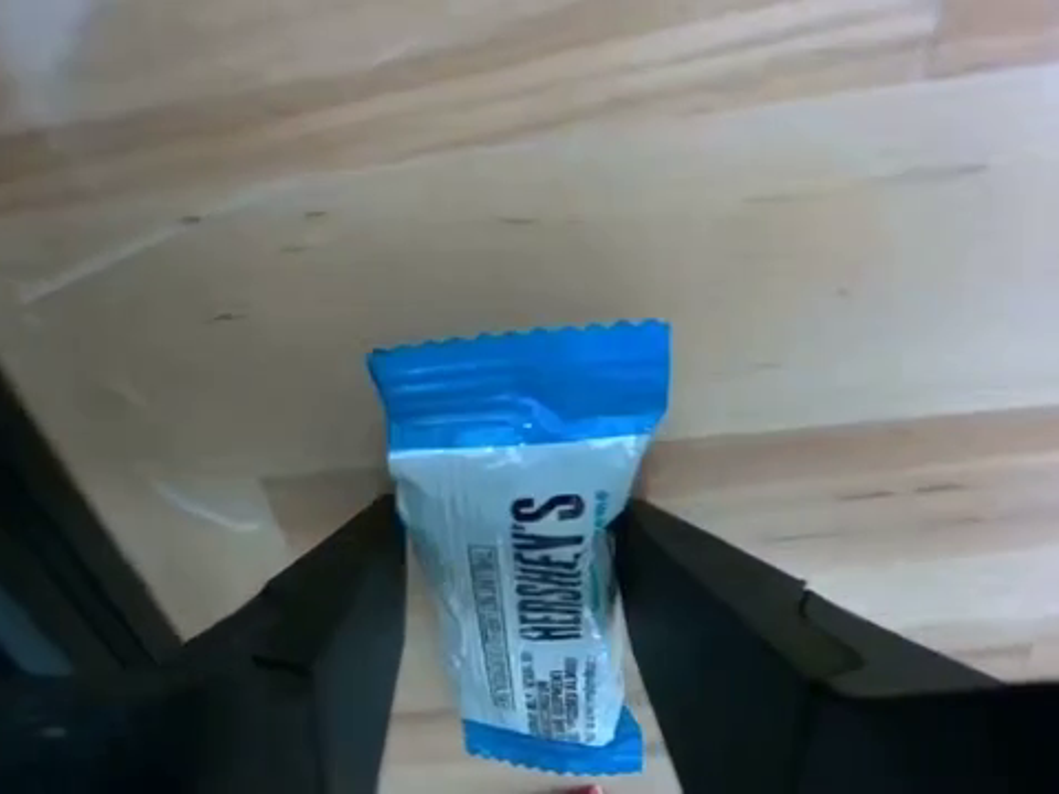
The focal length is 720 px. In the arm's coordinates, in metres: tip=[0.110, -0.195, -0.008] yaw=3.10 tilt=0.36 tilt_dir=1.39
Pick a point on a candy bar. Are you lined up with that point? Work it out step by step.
Candy bar: pixel (523, 561)
Going straight down, the gripper lands at: (515, 528)
Offset right in the picture ≈ 0.001 m
Offset up in the picture ≈ 0.006 m, ignoring height (the point only appears below the landing spot because of the viewpoint)
Picture right, in the arm's axes = (cos(yaw), sin(yaw)) = (cos(3.10), sin(3.10)) = (-0.999, 0.042)
Picture up, in the arm's axes = (-sin(yaw), cos(yaw)) = (-0.042, -0.999)
Move = offset right × picture right + offset up × picture up = 0.001 × (-0.999, 0.042) + 0.006 × (-0.042, -0.999) = (-0.001, -0.006) m
Goal = tip + move = (0.110, -0.195) + (-0.001, -0.006) = (0.109, -0.201) m
Distance to move = √((-0.001)² + (-0.006)²) = 0.006 m
Lined up (within 0.02 m)? 0.006 < 0.02, so yes
